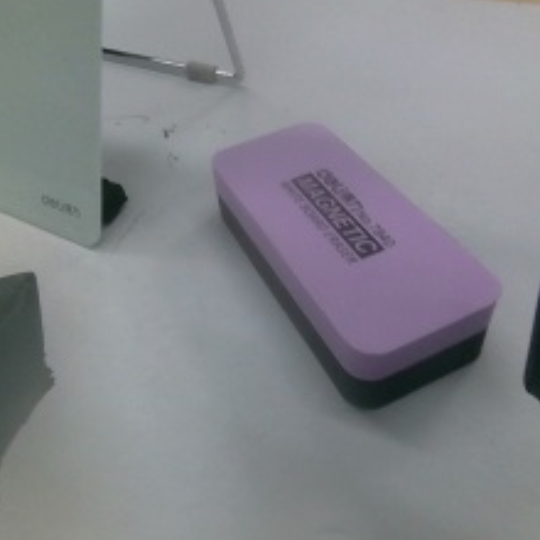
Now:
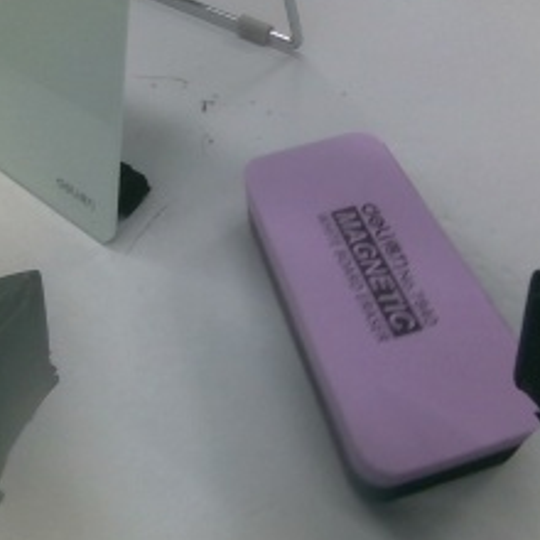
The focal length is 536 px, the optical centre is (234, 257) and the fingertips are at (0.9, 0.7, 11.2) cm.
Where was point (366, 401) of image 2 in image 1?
[347, 305]
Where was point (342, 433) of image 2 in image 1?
[328, 339]
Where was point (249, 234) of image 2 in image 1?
[221, 220]
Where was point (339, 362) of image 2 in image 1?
[318, 282]
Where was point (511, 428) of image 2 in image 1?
[474, 304]
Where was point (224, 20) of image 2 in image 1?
[173, 69]
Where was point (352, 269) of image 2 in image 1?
[317, 216]
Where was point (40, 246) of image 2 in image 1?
[30, 257]
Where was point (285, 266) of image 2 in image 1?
[259, 222]
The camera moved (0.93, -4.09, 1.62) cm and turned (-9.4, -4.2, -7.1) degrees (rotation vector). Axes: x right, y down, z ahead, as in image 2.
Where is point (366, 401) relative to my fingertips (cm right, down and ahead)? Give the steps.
Match in image 1: (347, 305)
Lens distortion: small
Corrected for the turn = (347, 305) rotated by (9.4, 4.2, 7.1) degrees = (387, 233)
Parallax in y = 233 - 401 = -168 px
Pixels from centre = 233 - 257 = -24 px
Depth = (focal length * move down - pixels from centre * move ahead) / parallax = (536 * (-4.09) - (-24) * 1.62) / (-168) = (-2192.24 - (-38.88)) / (-168) = -2153.36 / (-168) = 12.8 cm
Right of the camera = (x - centre x) * depth / focal length = (366 - 234) * 12.8 / 536 = 3.2 cm
Down from the camera = (y - centre y) * depth / focal length = (401 - 257) * 12.8 / 536 = 3.4 cm
From the fingertips = (right, down, depth) - fingertips = (3.2, 3.4, 12.8) - (0.9, 0.7, 11.2) = (2.3, 2.7, 1.6) cm
Would closing now pinch that exact spot? no
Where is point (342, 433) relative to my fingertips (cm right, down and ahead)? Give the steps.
Match in image 1: (328, 339)
Lens distortion: small
Corrected for the turn = (328, 339) rotated by (9.4, 4.2, 7.1) degrees = (362, 265)
Parallax in y = 265 - 433 = -168 px
Pixels from centre = 265 - 257 = 8 px
Depth = (focal length * move down - pixels from centre * move ahead) / parallax = (536 * (-4.09) - 8 * 1.62) / (-168) = (-2192.24 - 12.96) / (-168) = -2205.2 / (-168) = 13.1 cm
Right of the camera = (x - centre x) * depth / focal length = (342 - 234) * 13.1 / 536 = 2.6 cm
Down from the camera = (y - centre y) * depth / focal length = (433 - 257) * 13.1 / 536 = 4.3 cm
From the fingertips = (right, down, depth) - fingertips = (2.6, 4.3, 13.1) - (0.9, 0.7, 11.2) = (1.7, 3.6, 1.9) cm
Would closing now pinch that exact spot? no
